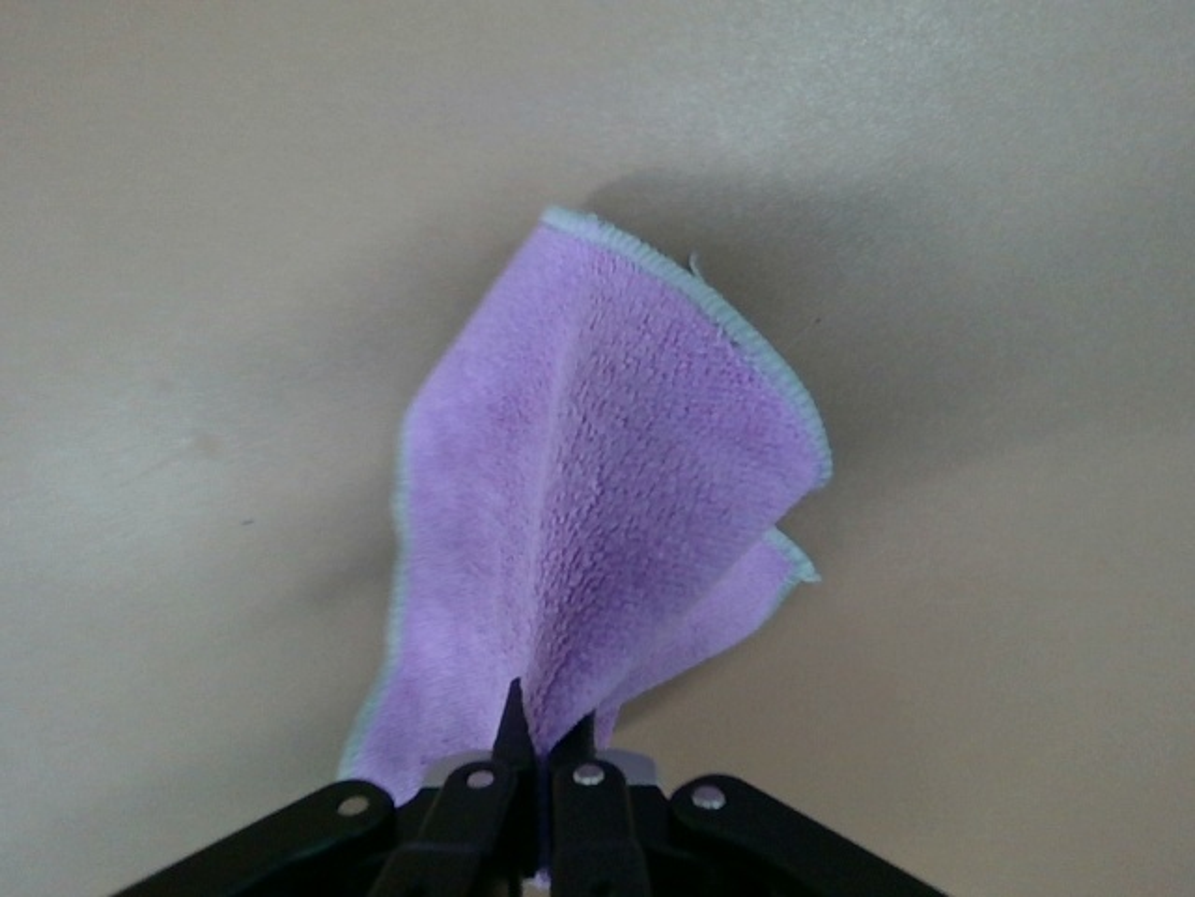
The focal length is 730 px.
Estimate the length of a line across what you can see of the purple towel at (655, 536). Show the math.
Actual size ≈ 13.5 cm
Edge pixels: (398, 490), (811, 565)
Size in pixels = √((811 − 398)² + (565 − 490)²) = 420 px
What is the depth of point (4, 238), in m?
0.227
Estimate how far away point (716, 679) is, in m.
0.250
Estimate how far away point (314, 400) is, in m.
0.234
